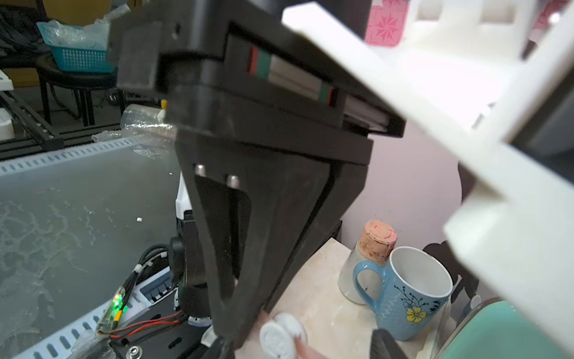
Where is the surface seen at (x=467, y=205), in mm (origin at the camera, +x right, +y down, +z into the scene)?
(37, 5, 58)

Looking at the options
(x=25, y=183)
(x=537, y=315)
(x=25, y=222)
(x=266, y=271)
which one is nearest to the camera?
(x=537, y=315)

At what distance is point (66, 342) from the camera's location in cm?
32.8

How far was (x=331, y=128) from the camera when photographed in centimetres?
9.3

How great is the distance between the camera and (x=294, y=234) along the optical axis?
9.9cm

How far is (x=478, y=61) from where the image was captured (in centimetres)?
6.7

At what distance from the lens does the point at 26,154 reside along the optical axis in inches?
22.93

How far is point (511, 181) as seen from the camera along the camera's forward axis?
49mm

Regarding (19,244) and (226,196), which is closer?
(226,196)

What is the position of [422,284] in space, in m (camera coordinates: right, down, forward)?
(0.183, 0.131, 0.385)

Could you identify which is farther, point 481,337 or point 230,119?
point 481,337

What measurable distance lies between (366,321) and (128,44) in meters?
0.43

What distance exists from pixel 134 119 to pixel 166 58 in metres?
0.72

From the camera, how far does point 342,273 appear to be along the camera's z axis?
463 millimetres

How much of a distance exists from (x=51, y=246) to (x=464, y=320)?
0.52 meters

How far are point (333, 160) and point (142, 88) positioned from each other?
6.0 cm

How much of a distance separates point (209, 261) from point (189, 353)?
28.3cm

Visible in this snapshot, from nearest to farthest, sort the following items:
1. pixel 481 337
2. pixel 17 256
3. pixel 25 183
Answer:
pixel 481 337 < pixel 17 256 < pixel 25 183

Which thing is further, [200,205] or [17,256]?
[17,256]

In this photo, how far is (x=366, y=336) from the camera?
398 millimetres

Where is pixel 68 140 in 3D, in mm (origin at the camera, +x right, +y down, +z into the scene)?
(-456, -76, 647)

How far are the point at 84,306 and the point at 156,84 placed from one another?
391 mm

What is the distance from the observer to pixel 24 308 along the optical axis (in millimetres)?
348
